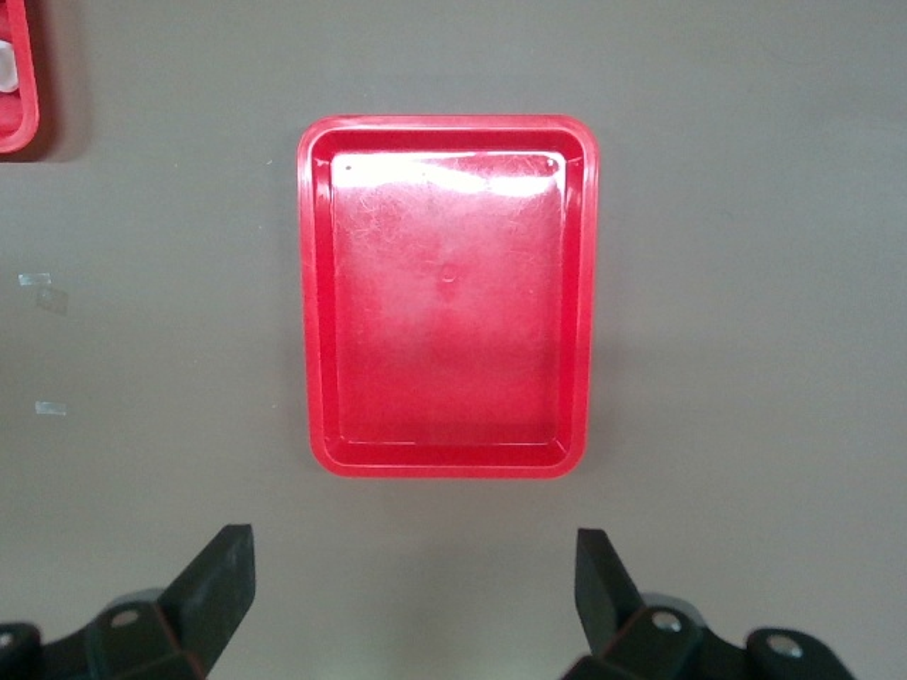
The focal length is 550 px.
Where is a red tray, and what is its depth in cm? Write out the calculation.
Position in the image: (449, 131)
Endpoints: (448, 116), (448, 478)
Span in the image = 478 − 116 = 362 px
Actual span ≈ 33.1 cm
Depth = focal length × actual span ÷ span in the image = 550 × 33.1 ÷ 362 = 50.3 cm
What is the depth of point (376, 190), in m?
0.509
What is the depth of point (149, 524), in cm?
57.6
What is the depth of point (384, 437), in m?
0.552
